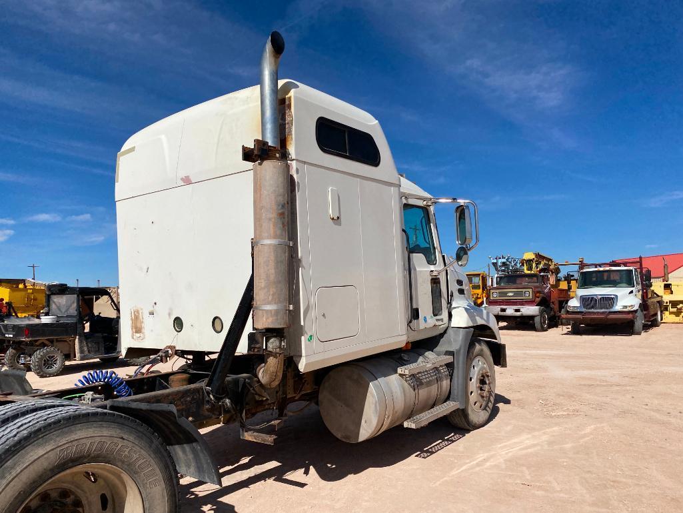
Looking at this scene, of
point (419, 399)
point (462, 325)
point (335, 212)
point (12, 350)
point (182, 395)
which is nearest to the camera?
point (182, 395)

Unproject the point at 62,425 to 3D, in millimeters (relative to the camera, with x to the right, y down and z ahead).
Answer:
(-1457, 885, 2668)

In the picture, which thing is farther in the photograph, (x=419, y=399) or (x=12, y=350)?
(x=12, y=350)

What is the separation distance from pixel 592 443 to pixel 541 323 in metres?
15.2

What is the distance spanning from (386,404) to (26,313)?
2491 cm

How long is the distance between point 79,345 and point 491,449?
10.9 metres

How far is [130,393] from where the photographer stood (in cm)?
418

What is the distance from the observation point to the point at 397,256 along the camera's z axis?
17.4ft

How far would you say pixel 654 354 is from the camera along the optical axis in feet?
42.5

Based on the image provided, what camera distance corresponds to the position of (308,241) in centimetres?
421

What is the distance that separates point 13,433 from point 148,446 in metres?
0.73

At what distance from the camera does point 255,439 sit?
4.14m

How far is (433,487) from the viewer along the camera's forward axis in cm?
461

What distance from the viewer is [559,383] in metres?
9.32

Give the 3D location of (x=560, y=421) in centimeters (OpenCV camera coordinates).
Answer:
(288, 216, 671)

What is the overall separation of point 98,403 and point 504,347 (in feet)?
18.1

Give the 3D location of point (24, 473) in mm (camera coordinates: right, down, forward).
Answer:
(-1544, 1057, 2482)

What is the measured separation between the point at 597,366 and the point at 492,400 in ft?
19.0

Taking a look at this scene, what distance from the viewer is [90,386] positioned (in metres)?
3.92

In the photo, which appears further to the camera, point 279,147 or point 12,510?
point 279,147

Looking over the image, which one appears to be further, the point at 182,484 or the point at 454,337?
the point at 454,337

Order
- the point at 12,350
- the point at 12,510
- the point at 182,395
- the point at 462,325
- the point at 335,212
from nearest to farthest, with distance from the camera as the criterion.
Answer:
1. the point at 12,510
2. the point at 182,395
3. the point at 335,212
4. the point at 462,325
5. the point at 12,350

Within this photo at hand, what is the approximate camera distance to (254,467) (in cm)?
527
